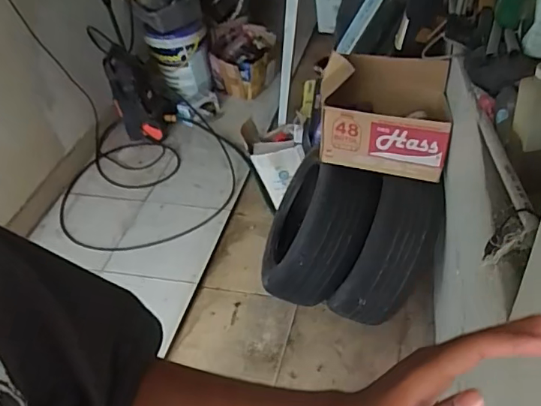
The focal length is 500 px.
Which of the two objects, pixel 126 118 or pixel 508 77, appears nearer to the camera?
pixel 508 77

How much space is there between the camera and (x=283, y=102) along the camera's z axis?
1949mm

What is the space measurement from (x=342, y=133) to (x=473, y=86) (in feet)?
1.592

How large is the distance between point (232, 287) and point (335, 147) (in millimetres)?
704

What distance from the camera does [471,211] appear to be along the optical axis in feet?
4.158

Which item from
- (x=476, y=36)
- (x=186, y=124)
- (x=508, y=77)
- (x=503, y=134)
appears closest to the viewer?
(x=503, y=134)

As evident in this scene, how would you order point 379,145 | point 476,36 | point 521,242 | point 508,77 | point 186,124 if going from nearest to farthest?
point 521,242, point 508,77, point 476,36, point 379,145, point 186,124

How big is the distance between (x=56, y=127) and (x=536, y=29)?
172.3 centimetres

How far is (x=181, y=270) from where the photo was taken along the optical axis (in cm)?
192.1

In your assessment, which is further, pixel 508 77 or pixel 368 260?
pixel 368 260

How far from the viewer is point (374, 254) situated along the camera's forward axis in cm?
138.8

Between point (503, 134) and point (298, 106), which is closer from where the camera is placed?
point (503, 134)

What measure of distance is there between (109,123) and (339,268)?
138.2cm

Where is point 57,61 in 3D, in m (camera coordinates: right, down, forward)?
(-0.788, -0.530, 2.123)

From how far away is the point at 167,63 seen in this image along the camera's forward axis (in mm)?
2443

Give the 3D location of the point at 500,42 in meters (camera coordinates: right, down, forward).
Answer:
(0.472, -0.330, 0.985)

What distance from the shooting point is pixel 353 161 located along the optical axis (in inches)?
55.52

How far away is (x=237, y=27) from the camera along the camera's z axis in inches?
98.61

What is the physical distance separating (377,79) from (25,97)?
50.10 inches

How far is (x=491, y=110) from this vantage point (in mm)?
841

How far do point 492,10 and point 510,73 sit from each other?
21.5 centimetres

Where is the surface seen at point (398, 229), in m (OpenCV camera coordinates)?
(0.363, 0.074, 1.365)

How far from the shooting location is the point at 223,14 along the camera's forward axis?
260.0 cm
